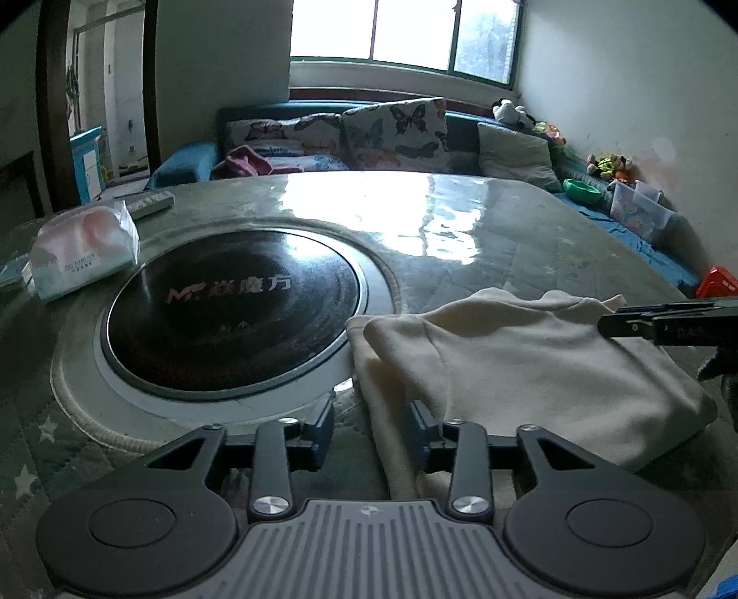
### Please tell me whether the black round cooktop near x=230, y=317 or the pink cloth near x=244, y=161 is farther from the camera.
The pink cloth

### What is the Euclidean distance between the spot at pixel x=501, y=76 and the blue sofa near x=184, y=166? Round it.
295 cm

### Camera distance of the cream garment near x=516, y=363? Round it.
20 cm

